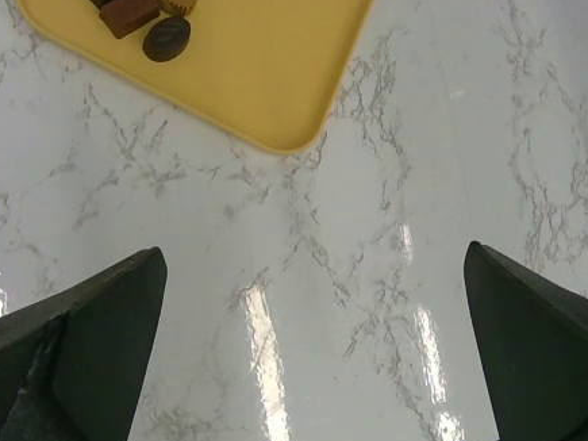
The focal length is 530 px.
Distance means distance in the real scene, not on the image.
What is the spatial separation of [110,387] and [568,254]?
46.5 cm

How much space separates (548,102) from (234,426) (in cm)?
40.3

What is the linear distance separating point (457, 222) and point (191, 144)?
0.739 ft

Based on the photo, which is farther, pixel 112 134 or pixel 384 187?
pixel 384 187

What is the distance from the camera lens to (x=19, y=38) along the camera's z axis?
1.087 feet

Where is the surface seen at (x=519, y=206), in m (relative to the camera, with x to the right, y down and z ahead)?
(0.202, -0.013, 0.464)

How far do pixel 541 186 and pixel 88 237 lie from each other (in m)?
0.385

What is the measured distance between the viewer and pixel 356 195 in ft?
1.326

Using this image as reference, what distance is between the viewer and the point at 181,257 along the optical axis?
351 millimetres

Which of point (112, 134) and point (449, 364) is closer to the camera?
point (112, 134)

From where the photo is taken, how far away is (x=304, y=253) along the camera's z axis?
38.3cm

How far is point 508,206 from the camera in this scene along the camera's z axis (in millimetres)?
459

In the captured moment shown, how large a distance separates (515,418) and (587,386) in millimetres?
36

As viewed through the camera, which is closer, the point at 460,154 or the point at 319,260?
the point at 319,260

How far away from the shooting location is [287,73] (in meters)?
0.393

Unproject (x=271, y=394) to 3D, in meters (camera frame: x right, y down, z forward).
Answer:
(-0.015, 0.116, 0.362)

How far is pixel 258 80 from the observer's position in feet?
1.262

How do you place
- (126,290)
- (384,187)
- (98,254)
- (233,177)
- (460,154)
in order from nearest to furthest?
(126,290), (98,254), (233,177), (384,187), (460,154)

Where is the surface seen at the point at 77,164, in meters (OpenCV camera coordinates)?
(-0.135, -0.035, 0.335)

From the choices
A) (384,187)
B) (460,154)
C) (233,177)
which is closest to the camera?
(233,177)

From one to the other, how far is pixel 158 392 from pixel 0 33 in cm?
24.4

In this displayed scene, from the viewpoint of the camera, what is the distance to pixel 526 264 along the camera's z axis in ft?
1.501

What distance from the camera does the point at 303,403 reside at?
0.369 metres
